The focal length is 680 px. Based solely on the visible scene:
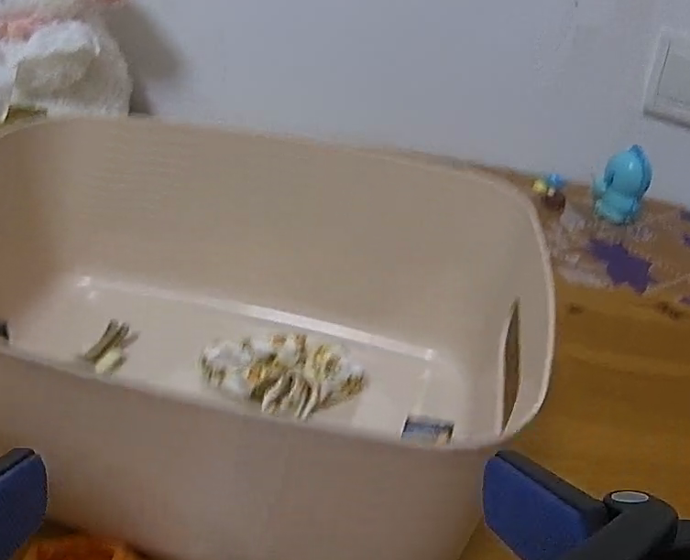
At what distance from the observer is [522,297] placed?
0.303m

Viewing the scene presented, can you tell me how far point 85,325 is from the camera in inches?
15.71

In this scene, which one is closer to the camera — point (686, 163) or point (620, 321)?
point (620, 321)

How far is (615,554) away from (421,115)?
2.021 ft

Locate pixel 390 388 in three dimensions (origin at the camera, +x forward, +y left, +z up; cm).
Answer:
(37.8, -2.6, -6.0)

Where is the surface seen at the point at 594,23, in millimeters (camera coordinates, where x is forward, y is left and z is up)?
(585, -239, 241)

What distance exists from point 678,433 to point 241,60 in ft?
1.686

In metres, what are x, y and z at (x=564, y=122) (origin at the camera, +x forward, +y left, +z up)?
(0.641, -0.218, 0.155)

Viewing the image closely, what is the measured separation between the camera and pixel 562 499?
0.345 feet

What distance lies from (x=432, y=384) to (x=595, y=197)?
33.3cm

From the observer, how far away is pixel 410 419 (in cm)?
35.5

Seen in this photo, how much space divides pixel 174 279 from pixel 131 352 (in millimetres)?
61

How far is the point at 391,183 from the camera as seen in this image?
367 mm

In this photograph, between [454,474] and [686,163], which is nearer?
[454,474]

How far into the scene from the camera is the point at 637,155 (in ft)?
1.880

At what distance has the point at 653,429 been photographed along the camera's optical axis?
37.6 cm

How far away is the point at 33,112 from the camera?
0.531 metres

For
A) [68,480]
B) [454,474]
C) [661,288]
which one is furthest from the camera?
[661,288]

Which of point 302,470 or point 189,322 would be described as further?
point 189,322

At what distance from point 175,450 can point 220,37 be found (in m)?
0.525

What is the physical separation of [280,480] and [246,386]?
141 mm

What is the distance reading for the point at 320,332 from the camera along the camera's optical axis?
41.0 centimetres

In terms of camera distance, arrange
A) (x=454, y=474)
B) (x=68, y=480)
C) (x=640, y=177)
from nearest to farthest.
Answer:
(x=454, y=474)
(x=68, y=480)
(x=640, y=177)
